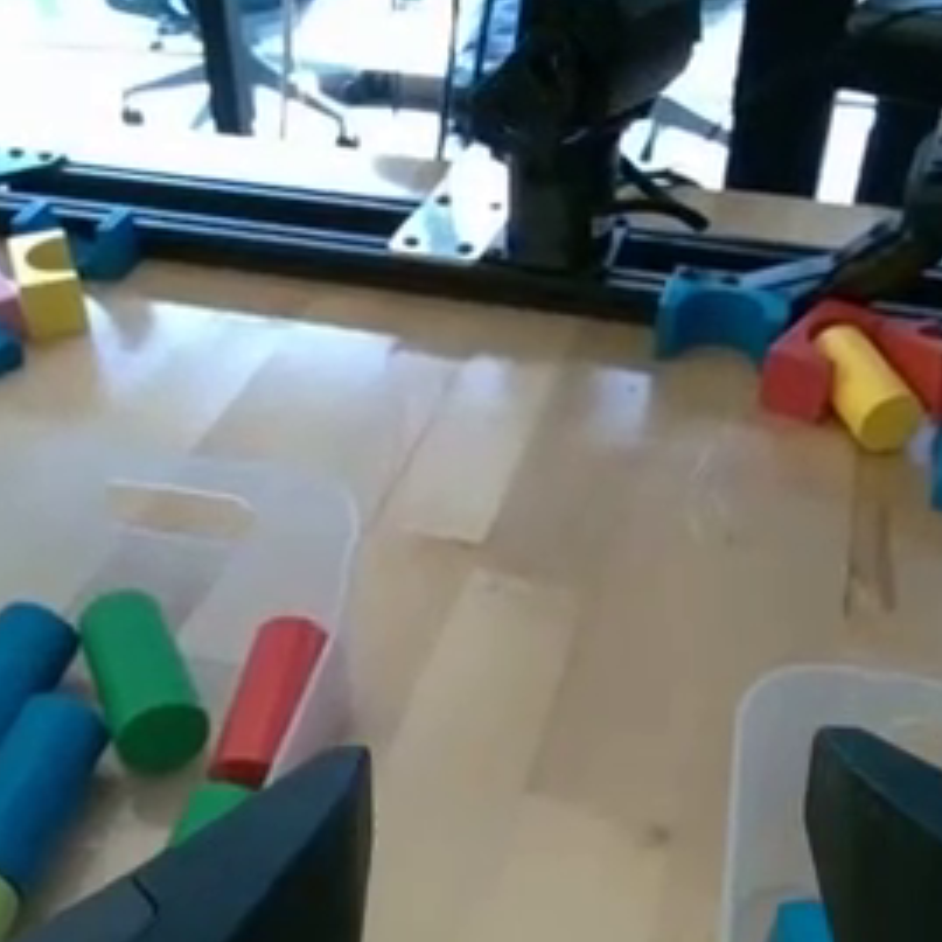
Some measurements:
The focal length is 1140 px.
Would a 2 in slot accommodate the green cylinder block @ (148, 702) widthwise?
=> yes
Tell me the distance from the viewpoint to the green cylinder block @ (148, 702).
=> About 13.8 in from the camera.
